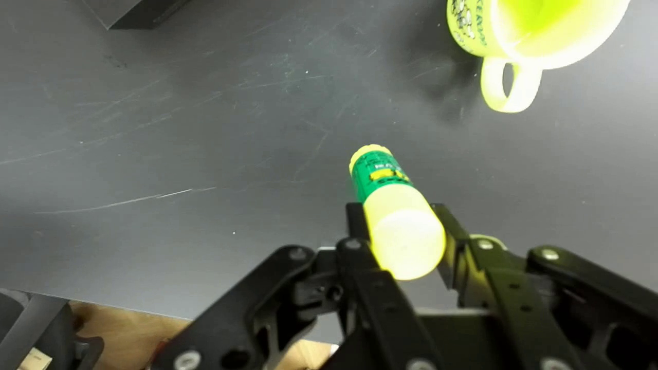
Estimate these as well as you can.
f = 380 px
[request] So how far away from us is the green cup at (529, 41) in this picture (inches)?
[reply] 10.6
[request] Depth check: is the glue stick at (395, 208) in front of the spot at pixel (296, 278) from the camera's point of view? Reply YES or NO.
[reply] NO
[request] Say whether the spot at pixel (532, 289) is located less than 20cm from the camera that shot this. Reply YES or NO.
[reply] YES
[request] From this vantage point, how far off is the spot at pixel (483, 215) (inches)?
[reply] 15.7
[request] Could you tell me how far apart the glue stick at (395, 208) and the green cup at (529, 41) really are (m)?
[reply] 0.204
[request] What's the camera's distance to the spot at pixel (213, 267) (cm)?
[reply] 42.0
